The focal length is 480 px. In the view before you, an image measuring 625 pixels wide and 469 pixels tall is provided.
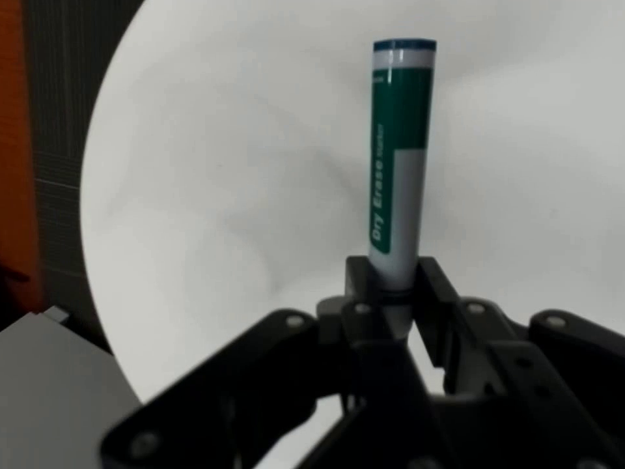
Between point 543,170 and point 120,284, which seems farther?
point 120,284

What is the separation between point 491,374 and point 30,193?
56.25 inches

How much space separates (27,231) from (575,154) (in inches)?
55.06

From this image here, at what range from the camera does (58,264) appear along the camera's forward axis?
133.5 cm

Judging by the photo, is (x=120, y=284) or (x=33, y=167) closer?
(x=120, y=284)

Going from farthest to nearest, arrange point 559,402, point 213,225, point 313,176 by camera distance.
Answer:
1. point 213,225
2. point 313,176
3. point 559,402

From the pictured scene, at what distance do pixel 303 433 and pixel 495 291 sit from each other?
0.210 meters

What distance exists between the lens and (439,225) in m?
0.336

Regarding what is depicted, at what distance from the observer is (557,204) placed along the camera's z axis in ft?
1.038

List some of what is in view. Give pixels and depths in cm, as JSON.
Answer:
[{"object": "marker", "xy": [402, 166], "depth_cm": 14.3}]

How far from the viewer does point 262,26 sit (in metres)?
0.312

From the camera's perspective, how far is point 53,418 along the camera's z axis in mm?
1118

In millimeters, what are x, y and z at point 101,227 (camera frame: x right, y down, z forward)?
(-174, -6, 390)

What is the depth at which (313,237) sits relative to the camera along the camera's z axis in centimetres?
35.8

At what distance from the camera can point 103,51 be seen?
3.626ft

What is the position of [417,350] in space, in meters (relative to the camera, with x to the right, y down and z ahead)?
(0.082, 0.090, 0.374)

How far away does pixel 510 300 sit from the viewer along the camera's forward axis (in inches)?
13.60

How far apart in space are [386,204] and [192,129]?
23.7 cm
